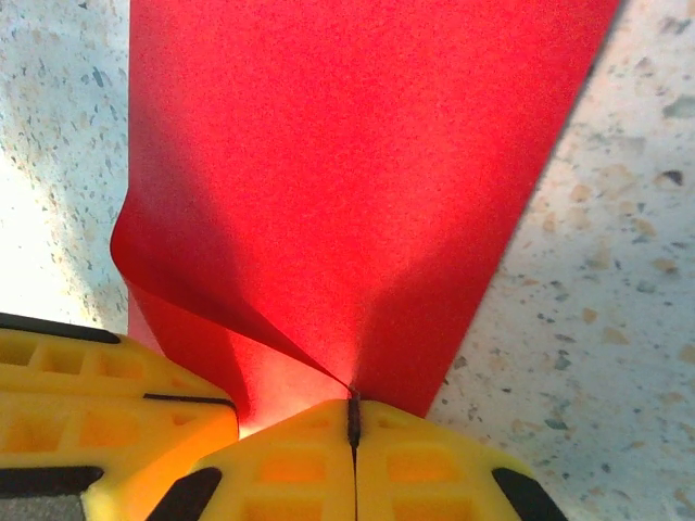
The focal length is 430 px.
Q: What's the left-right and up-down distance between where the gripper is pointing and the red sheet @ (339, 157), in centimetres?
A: 0.3 cm left / 5.5 cm up
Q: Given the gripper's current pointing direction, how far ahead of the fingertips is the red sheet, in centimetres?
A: 1.0 cm
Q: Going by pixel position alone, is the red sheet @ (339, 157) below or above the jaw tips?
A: above
